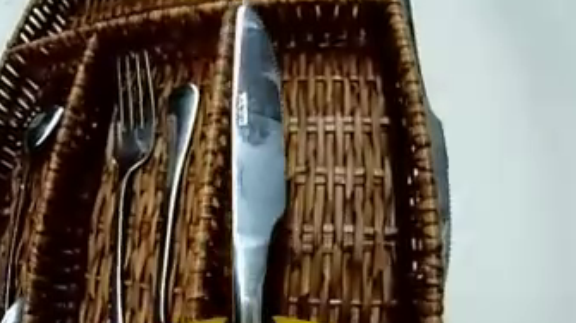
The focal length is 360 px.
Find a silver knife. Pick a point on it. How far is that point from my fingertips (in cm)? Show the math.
Where the fingertips would meet: pixel (228, 307), depth ~ 12.4 cm
Silver knife: pixel (257, 79), depth ~ 13.5 cm
Ahead = object depth - fingertip depth = 13.5 - 12.4 = 1.1 cm
Right of the fingertips ~ 1.1 cm
Down from the fingertips ~ -8.4 cm
Straight-line distance = sqrt(ahead**2 + right**2 + down**2) = sqrt(1.1**2 + 1.1**2 + (-8.4)**2) = 8.5 cm
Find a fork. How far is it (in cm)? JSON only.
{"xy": [134, 117], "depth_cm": 20.7}
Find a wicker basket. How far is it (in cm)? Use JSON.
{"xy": [360, 241], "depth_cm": 15.7}
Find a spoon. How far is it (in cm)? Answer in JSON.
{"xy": [42, 126], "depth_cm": 22.3}
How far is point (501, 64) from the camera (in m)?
0.174
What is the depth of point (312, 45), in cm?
19.2
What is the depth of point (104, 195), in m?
0.198
